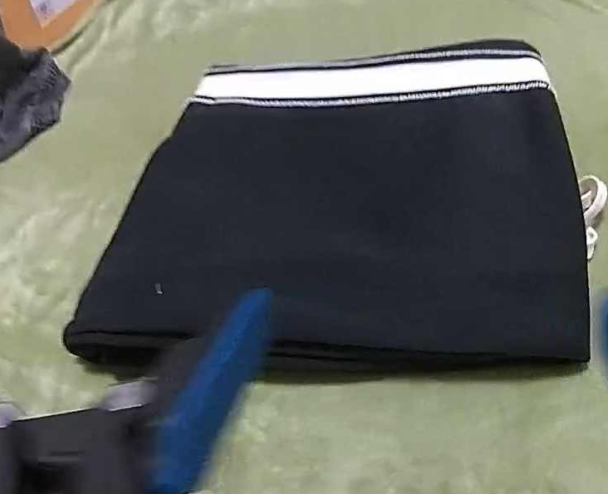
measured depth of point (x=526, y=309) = 25.6 centimetres.
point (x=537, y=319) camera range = 25.2 centimetres.
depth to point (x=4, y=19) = 69.0 centimetres.
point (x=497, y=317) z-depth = 25.8 centimetres.
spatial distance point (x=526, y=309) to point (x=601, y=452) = 9.0 centimetres.
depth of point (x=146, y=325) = 30.9 centimetres.
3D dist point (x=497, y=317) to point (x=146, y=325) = 20.7 centimetres.
